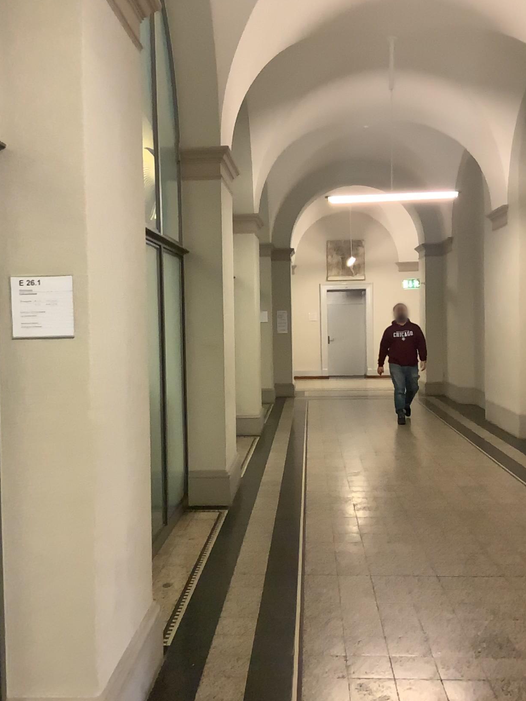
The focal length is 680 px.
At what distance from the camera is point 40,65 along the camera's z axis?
2274mm

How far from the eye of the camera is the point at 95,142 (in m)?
2.36

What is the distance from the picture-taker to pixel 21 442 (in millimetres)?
2334

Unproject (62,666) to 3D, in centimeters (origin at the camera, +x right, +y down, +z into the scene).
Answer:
(-69, 108, 236)

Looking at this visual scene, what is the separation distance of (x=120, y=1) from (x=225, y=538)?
3.49m

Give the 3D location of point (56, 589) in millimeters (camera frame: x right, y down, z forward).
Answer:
(-706, 817, 2351)

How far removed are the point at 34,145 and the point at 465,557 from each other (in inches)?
141

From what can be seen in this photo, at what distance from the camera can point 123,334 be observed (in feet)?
9.12

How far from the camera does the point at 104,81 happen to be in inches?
101

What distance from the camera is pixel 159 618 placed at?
3.48 meters

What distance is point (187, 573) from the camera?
4.16 metres

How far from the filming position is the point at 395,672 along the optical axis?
301 cm

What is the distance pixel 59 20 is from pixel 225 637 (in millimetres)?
2786

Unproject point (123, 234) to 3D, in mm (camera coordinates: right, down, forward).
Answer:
(-575, -478, 2802)

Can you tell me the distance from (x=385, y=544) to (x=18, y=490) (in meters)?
2.98

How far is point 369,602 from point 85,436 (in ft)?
7.04

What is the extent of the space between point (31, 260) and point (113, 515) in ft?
3.34

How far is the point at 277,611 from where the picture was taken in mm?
3637
